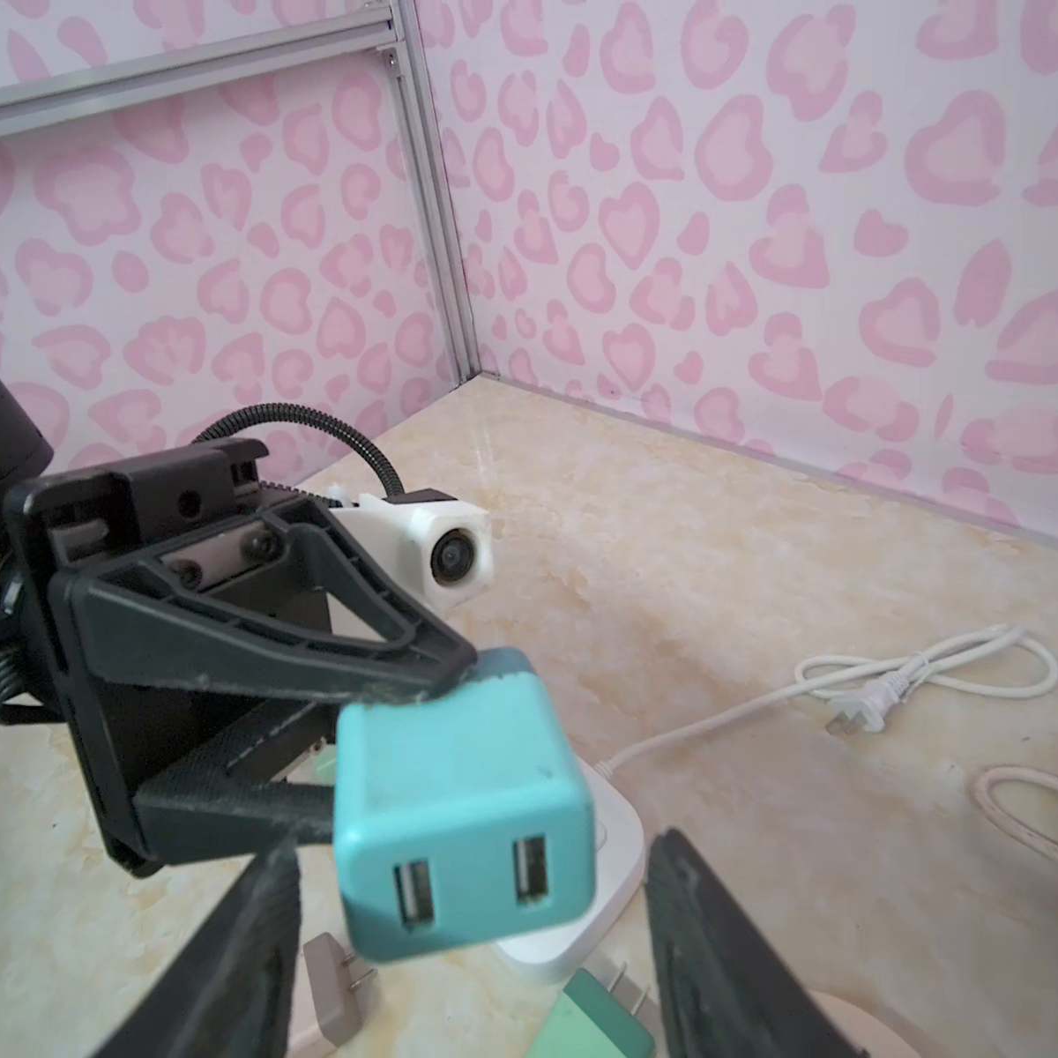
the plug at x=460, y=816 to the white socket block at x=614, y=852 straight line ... 0.26 meters
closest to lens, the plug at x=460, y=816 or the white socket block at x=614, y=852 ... The plug
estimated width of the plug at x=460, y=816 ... 0.04 meters
